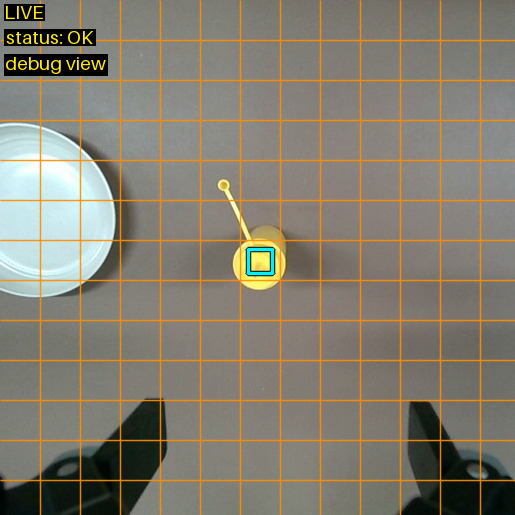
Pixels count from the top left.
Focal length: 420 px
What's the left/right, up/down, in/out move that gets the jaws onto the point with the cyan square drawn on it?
3.8 cm left, 3.5 cm up and 20.7 cm forward
